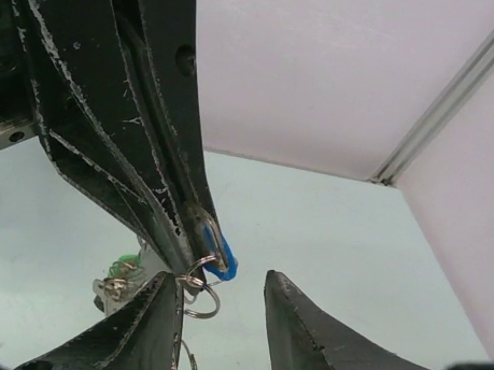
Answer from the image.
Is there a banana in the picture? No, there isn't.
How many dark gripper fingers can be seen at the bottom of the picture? Two.
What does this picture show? A worn black frame with bent wire and a blue piece at its lower end sits above two dark gripper fingers, with a pale surface and plain walls behind.
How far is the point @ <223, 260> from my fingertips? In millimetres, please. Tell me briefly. The point @ <223, 260> lies roughly 17mm from the fingertips.
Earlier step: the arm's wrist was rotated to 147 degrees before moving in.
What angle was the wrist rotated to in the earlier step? 147 degrees.
